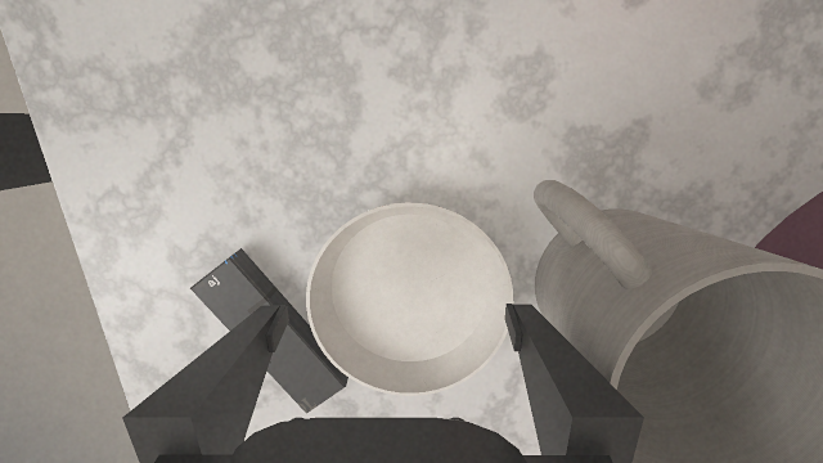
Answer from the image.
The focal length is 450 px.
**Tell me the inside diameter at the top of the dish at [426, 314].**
~9.1 cm.

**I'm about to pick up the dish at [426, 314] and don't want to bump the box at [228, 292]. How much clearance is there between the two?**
~0.6 cm.

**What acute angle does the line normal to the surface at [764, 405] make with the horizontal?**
~3 deg.

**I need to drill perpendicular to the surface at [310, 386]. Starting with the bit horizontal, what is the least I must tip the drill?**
~90 deg.

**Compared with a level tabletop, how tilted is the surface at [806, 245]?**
~90 deg.

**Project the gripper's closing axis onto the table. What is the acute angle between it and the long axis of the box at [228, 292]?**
~54 deg.

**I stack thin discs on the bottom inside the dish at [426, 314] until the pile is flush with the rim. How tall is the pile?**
~1.7 cm.

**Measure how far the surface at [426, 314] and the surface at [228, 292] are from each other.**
~9.4 cm.

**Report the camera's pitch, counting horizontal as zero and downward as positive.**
~76 deg.

